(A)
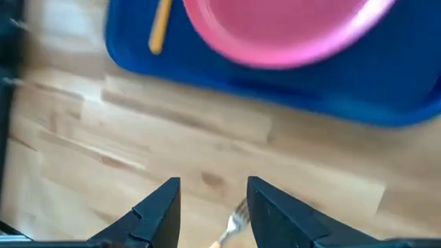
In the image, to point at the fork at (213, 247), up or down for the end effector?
down
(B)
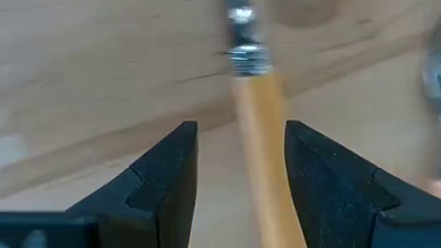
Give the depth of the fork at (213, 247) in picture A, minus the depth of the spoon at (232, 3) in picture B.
10.0 inches
